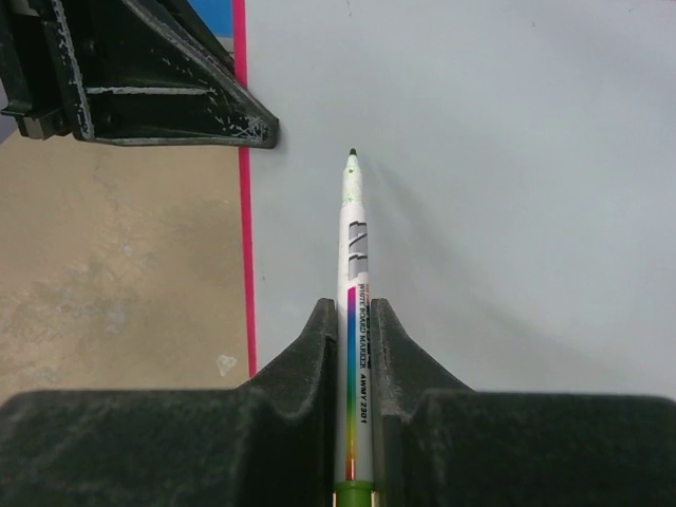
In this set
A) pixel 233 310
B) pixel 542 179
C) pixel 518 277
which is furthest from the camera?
pixel 233 310

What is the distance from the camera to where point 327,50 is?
0.19 metres

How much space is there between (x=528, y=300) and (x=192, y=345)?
0.28 m

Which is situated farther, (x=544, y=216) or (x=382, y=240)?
(x=382, y=240)

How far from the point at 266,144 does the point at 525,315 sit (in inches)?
6.17

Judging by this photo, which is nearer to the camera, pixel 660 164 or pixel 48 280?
pixel 660 164

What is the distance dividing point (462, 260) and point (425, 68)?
0.10 meters

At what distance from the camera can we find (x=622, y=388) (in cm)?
24.1

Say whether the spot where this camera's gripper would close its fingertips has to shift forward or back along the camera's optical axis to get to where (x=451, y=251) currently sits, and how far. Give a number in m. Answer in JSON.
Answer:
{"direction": "forward", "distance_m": 0.080}

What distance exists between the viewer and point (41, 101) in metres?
0.19

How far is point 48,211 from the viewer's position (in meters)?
0.45

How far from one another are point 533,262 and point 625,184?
2.10 inches

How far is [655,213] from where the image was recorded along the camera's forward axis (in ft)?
0.62

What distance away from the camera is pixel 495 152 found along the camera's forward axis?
194 millimetres

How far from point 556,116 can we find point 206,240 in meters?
0.32

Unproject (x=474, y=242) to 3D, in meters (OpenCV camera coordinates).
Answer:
(0.067, -0.005, 0.222)

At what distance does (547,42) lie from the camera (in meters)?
0.16

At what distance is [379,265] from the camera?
0.807ft

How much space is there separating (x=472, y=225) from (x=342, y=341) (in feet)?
0.42

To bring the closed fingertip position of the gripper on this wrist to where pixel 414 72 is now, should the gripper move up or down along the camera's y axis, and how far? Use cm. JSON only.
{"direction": "up", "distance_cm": 9.1}

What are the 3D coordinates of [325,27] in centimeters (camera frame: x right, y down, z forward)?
(-0.5, -9.1, 18.6)

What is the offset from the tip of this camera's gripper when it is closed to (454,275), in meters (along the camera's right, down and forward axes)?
(0.055, -0.007, 0.087)

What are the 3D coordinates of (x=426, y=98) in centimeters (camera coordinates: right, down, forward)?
(3.7, -6.4, 19.0)

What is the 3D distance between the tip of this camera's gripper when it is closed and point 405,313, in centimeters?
11.5

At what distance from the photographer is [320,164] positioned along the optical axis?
8.76 inches

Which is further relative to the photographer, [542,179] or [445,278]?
[445,278]

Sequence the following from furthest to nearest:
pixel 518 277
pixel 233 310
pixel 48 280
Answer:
pixel 48 280 → pixel 233 310 → pixel 518 277
